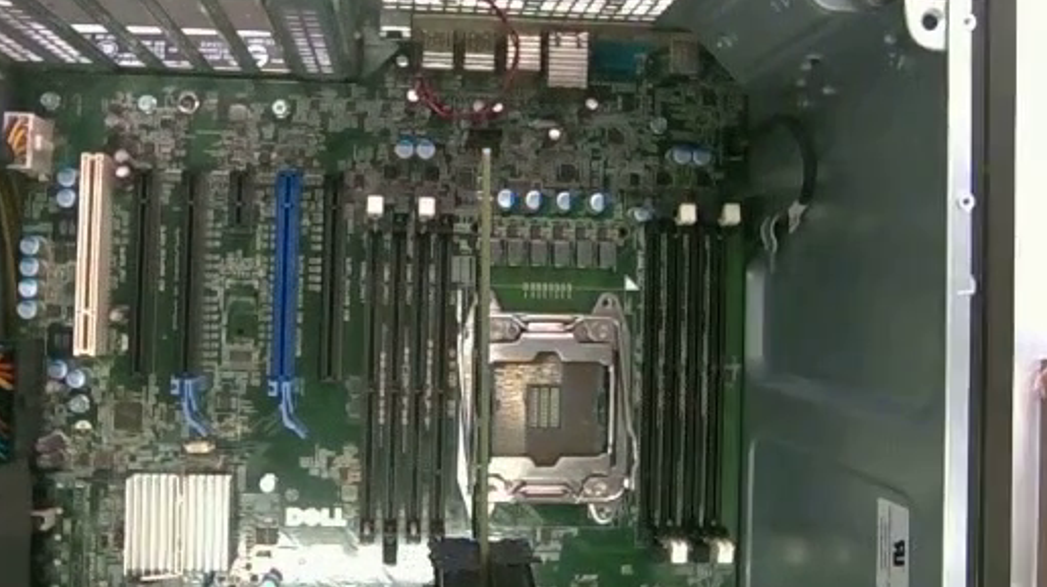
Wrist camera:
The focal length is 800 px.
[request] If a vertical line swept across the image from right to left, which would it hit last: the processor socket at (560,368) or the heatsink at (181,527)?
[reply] the heatsink
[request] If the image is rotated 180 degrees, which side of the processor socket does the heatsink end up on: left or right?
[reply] right
